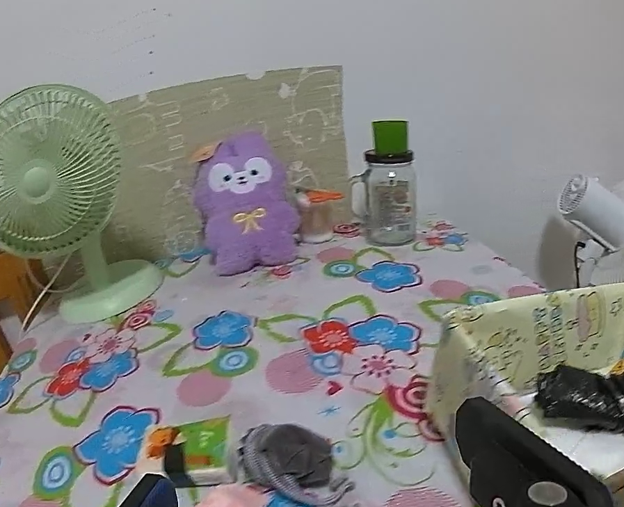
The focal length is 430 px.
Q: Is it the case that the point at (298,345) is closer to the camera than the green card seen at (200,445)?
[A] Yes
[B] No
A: [B]
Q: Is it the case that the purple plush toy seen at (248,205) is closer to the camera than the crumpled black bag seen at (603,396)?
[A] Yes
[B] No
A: [B]
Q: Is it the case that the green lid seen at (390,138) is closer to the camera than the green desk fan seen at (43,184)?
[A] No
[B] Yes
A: [A]
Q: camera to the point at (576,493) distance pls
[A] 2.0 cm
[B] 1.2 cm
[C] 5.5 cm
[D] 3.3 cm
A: [C]
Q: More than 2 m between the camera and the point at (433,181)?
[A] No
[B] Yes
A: [A]
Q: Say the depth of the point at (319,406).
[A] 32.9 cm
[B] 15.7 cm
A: [A]
